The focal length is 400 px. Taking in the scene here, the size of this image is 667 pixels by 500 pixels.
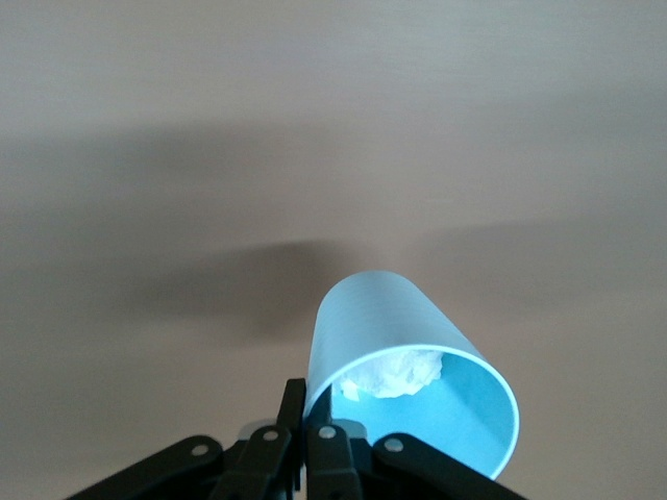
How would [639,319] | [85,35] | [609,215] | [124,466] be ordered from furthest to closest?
[124,466]
[639,319]
[609,215]
[85,35]

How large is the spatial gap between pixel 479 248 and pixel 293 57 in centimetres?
18.3

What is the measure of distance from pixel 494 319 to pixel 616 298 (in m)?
0.097

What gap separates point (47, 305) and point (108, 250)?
71 millimetres

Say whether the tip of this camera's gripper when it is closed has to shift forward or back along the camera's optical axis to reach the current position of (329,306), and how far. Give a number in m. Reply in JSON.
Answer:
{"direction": "forward", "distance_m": 0.024}

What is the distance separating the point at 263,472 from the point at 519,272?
0.868 ft

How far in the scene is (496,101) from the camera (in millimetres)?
259

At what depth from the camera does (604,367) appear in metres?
0.340

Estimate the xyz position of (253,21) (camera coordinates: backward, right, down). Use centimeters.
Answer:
(-23.8, -4.9, -13.7)

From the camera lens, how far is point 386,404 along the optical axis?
0.195m

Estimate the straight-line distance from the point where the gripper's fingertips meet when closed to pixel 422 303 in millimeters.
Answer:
63

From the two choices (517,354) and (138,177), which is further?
(517,354)

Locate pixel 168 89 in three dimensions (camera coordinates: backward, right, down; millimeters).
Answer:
(-250, -105, -102)

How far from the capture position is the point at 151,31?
9.40 inches

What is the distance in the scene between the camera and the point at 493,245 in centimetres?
29.6

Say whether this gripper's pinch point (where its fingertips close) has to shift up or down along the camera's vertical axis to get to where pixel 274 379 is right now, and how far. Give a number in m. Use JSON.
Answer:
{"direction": "down", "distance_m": 0.047}

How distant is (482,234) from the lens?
293mm

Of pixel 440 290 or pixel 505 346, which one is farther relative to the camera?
pixel 505 346

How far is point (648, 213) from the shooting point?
0.952 feet

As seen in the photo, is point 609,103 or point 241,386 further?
point 241,386

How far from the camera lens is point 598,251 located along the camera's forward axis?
0.984 feet

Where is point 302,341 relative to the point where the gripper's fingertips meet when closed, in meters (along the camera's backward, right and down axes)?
(-0.157, -0.016, 0.011)

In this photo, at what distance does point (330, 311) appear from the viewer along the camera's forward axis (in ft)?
0.592

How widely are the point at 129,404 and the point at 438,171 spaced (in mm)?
313

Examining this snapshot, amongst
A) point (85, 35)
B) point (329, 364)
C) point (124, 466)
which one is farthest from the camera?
point (124, 466)

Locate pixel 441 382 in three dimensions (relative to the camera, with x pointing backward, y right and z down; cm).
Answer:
(-19.1, 5.0, 6.2)

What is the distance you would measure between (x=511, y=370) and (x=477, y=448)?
206mm
